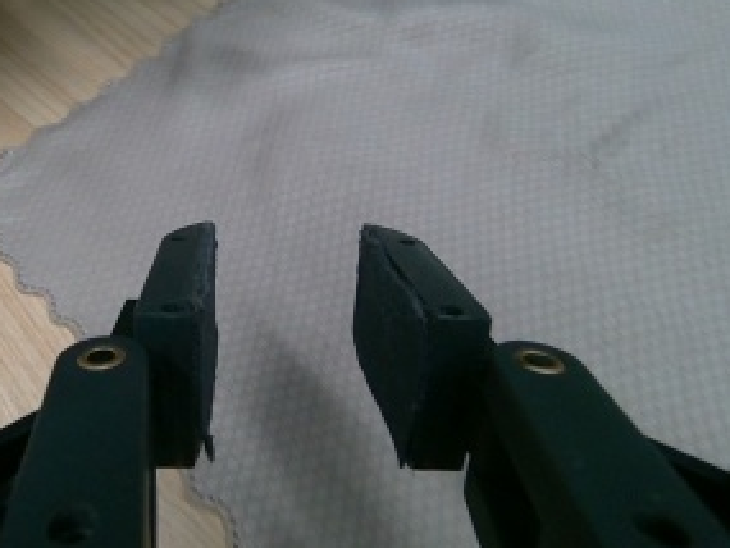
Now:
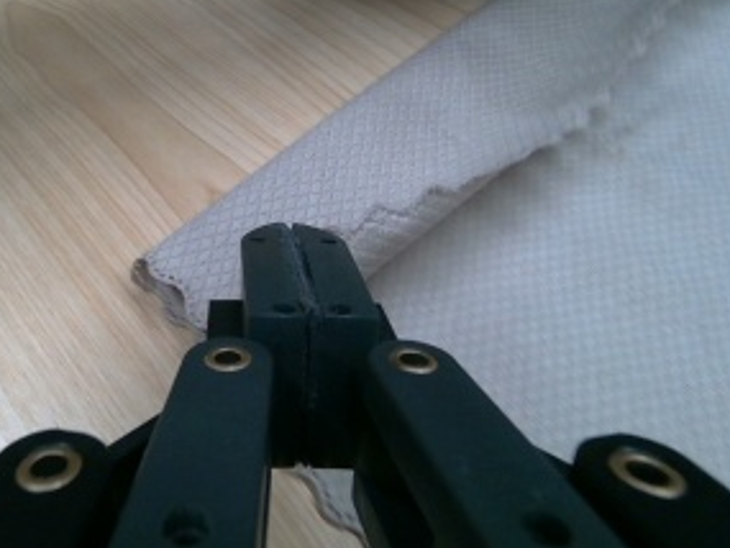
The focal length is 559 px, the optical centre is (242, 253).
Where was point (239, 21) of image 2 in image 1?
[83, 3]
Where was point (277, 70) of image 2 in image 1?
[111, 48]
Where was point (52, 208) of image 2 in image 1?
out of view
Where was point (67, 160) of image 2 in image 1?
out of view
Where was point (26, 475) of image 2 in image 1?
on the gripper
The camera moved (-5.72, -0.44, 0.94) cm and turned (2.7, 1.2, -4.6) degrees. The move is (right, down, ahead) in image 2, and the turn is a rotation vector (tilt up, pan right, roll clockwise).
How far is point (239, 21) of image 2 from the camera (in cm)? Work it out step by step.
Match in image 1: (83, 3)
Lens distortion: small
With the camera's turn undone = (83, 3) rotated by (-2.7, -1.2, 4.6) degrees = (93, 21)
Parallax in x = 93 - 239 = -146 px
Pixels from centre = 93 - 242 = -149 px
Depth = (focal length · move right - pixels from centre · move ahead) / parallax = (559 · (-5.72) - (-149) · 0.94) / (-146) = (-3197.48 - (-140.06)) / (-146) = -3057.42 / (-146) = 20.9 cm
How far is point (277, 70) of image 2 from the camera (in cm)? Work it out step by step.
Match in image 1: (111, 48)
Lens distortion: small
With the camera's turn undone = (111, 48) rotated by (-2.7, -1.2, 4.6) degrees = (117, 66)
Parallax in x = 117 - 277 = -160 px
Pixels from centre = 117 - 242 = -125 px
Depth = (focal length · move right - pixels from centre · move ahead) / parallax = (559 · (-5.72) - (-125) · 0.94) / (-160) = (-3197.48 - (-117.5)) / (-160) = -3079.98 / (-160) = 19.2 cm
